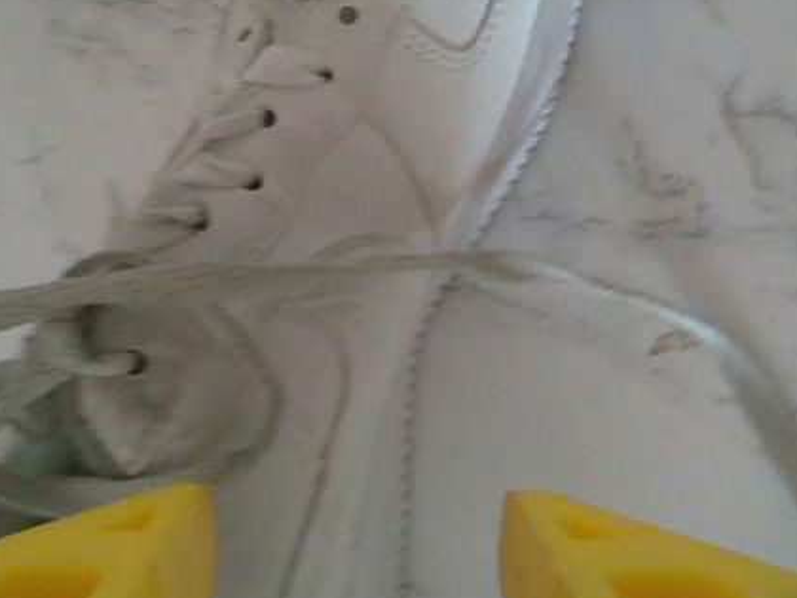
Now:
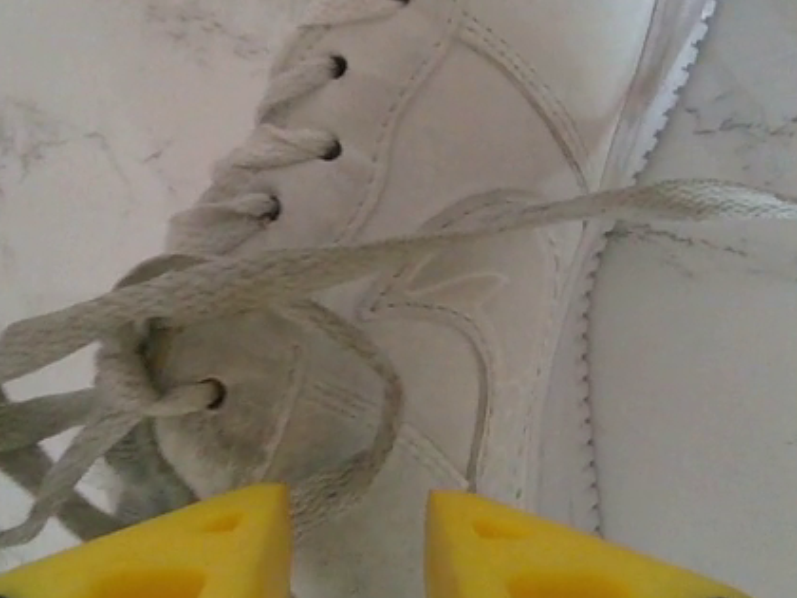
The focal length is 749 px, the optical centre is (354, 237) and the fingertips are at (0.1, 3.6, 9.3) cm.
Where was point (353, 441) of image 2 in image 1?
[242, 415]
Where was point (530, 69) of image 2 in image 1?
[411, 148]
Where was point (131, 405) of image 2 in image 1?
[66, 363]
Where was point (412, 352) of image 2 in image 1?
[293, 350]
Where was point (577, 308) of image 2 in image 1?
[413, 343]
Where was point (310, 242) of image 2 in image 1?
[231, 253]
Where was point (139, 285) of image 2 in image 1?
[95, 275]
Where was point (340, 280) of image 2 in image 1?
[253, 291]
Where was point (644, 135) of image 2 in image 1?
[483, 212]
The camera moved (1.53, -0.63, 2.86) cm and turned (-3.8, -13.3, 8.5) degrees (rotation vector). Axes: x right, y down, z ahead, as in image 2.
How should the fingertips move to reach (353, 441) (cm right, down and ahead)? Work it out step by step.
In image 1: (242, 415)
Lens distortion: small
With the camera's turn undone = (242, 415) rotated by (3.8, 13.3, -8.5) degrees = (440, 364)
Parallax in x = 440 - 353 = 87 px
Pixels from centre = 440 - 354 = 86 px
Depth = (focal length * move right - pixels from centre * move ahead) / parallax = (749 * 1.53 - 86 * 2.86) / 87 = (1145.97 - 245.96) / 87 = 900.01 / 87 = 10.3 cm
Right of the camera = (x - centre x) * depth / focal length = (353 - 354) * 10.3 / 749 = 0.0 cm
Down from the camera = (y - centre y) * depth / focal length = (441 - 237) * 10.3 / 749 = 2.8 cm
Offset = (right, down, depth) - fingertips = (0.0, 2.8, 10.3) - (0.1, 3.6, 9.3) = (-0.1, -0.8, 1.0) cm
Between the fingers? maybe
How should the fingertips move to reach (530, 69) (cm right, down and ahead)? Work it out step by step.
In image 1: (411, 148)
Lens distortion: small
With the camera's turn undone = (411, 148) rotated by (3.8, 13.3, -8.5) degrees = (575, 71)
Parallax in x = 575 - 530 = 45 px
Pixels from centre = 575 - 354 = 221 px
Depth = (focal length * move right - pixels from centre * move ahead) / parallax = (749 * 1.53 - 221 * 2.86) / 45 = (1145.97 - 632.06) / 45 = 513.91 / 45 = 11.4 cm
Right of the camera = (x - centre x) * depth / focal length = (530 - 354) * 11.4 / 749 = 2.7 cm
Down from the camera = (y - centre y) * depth / focal length = (69 - 237) * 11.4 / 749 = -2.6 cm
Offset = (right, down, depth) - fingertips = (2.7, -2.6, 11.4) - (0.1, 3.6, 9.3) = (2.6, -6.2, 2.1) cm
Between the fingers? no
